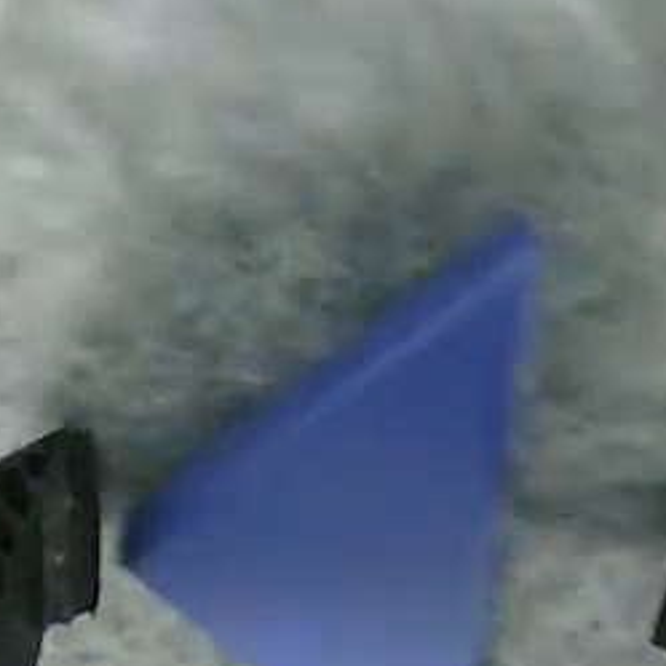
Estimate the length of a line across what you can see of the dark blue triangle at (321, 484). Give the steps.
True span ≈ 2.9 cm
Endpoints: (187, 460), (495, 517)
Span in the image = √((495 - 187)² + (517 - 460)²) = 313 px
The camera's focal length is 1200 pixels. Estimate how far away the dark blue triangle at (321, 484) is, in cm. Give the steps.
Depth = focal length × true span / span in the image = 1200 × 2.9 / 313 = 11.1 cm
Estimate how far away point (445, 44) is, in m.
0.099
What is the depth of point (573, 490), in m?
0.119
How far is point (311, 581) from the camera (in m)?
0.115
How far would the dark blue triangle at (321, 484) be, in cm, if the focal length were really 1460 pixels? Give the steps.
Depth = focal length × true span / span in the image = 1460 × 2.9 / 313 = 13.5 cm
